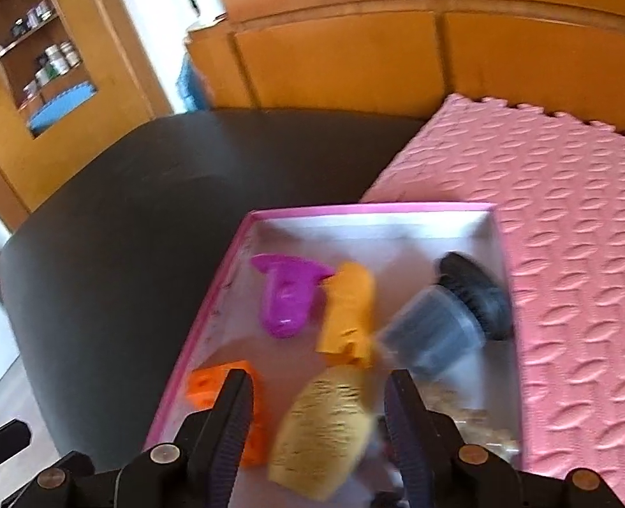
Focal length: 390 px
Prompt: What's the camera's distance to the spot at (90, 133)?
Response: 1601 millimetres.

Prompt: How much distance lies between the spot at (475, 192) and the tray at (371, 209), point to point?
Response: 101 millimetres.

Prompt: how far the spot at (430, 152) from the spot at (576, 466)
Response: 302 millimetres.

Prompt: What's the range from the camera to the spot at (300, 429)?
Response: 175 millimetres.

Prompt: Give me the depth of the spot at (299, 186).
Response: 436 millimetres.

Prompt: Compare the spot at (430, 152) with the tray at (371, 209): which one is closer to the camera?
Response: The tray at (371, 209).

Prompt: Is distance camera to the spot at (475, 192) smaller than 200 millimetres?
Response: No.

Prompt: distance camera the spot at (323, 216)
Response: 290 millimetres.

